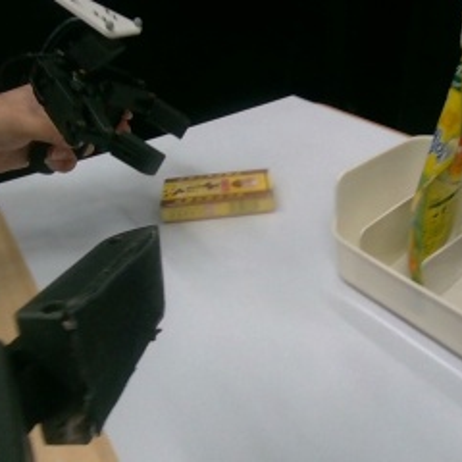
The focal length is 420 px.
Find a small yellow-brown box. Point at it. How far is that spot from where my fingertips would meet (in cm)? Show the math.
Where the fingertips would meet: pixel (322, 254), depth ≈ 11.2 cm
Small yellow-brown box: pixel (230, 193), depth ≈ 45.0 cm
Forward = object depth - fingertip depth = 45.0 - 11.2 = 33.8 cm
Right of the fingertips ≈ -7.3 cm
Down from the fingertips ≈ -4.6 cm
Straight-line distance = sqrt(forward^2 + right^2 + down^2) = sqrt(33.8^2 + (-7.3)^2 + (-4.6)^2) = 34.9 cm
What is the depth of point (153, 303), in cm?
8.7
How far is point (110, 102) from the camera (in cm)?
37.9
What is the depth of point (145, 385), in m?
0.288
